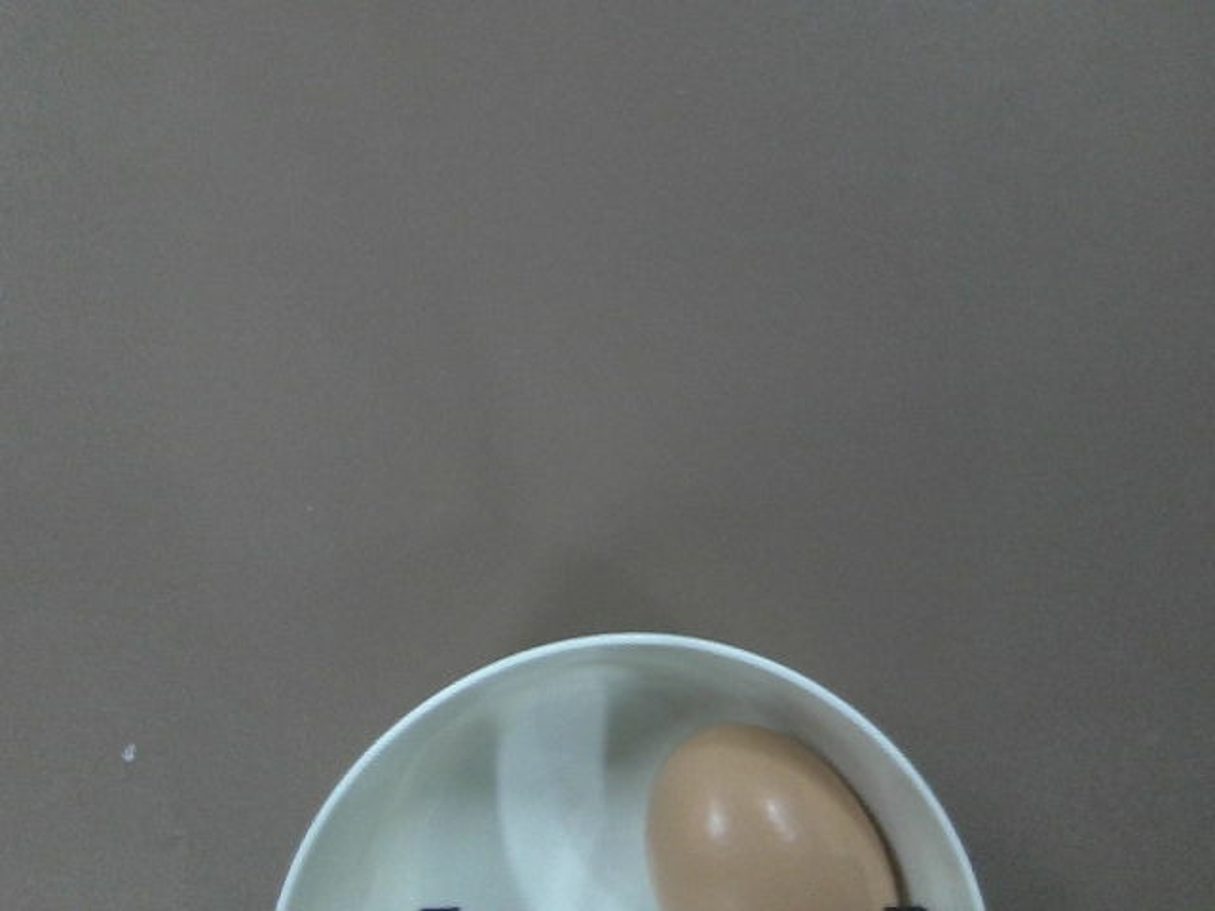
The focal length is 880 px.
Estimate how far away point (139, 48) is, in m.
0.20
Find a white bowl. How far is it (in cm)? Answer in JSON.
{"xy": [500, 801], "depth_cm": 18.4}
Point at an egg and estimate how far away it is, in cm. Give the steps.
Position in the image: (756, 826)
Edge pixels: (648, 818), (868, 818)
Apparent size = 868 − 648 = 220 px
True size ≈ 4.1 cm
Distance = focal length × true size ÷ apparent size = 880 × 4.1 ÷ 220 = 16.4 cm
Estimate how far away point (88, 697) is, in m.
0.19
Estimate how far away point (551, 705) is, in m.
0.18
